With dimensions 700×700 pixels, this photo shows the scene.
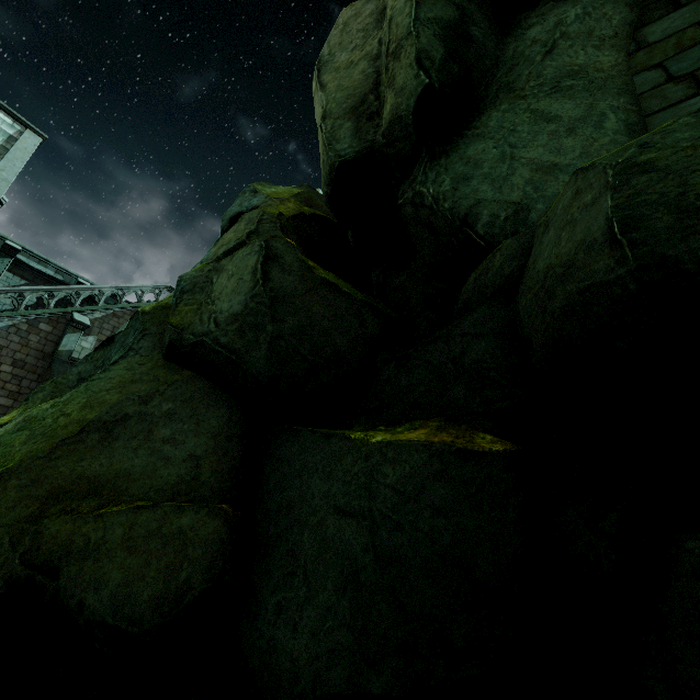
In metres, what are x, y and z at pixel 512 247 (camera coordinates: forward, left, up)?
(3.80, -1.77, 1.11)

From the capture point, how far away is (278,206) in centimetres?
770

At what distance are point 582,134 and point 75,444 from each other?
7172 mm

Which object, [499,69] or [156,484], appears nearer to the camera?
[156,484]

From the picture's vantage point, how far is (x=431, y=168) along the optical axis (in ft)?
16.7

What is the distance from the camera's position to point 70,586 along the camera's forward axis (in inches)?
122

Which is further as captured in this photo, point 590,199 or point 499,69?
point 499,69

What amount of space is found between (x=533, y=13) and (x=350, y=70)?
3.27 m

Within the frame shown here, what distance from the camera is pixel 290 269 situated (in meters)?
5.00

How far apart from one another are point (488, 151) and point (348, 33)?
532 cm

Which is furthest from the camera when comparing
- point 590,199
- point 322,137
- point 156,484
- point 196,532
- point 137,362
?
point 322,137

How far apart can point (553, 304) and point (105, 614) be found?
4.43 m

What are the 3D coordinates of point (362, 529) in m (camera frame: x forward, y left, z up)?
(2.75, -0.10, -1.41)

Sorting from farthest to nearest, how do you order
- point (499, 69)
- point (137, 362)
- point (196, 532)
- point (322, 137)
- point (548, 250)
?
point (322, 137) → point (499, 69) → point (137, 362) → point (196, 532) → point (548, 250)

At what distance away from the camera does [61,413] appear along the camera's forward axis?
14.4 feet

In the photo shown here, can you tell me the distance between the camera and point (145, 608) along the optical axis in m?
3.06

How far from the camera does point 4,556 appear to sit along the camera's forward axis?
3106 mm

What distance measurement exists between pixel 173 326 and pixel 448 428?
4.07 meters

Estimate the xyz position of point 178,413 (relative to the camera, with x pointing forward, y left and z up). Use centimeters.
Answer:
(454, 222, -81)

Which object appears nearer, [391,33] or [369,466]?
[369,466]

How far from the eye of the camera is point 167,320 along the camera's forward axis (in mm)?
5669

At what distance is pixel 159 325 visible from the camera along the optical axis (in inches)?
219

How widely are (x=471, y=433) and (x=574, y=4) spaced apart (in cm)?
694
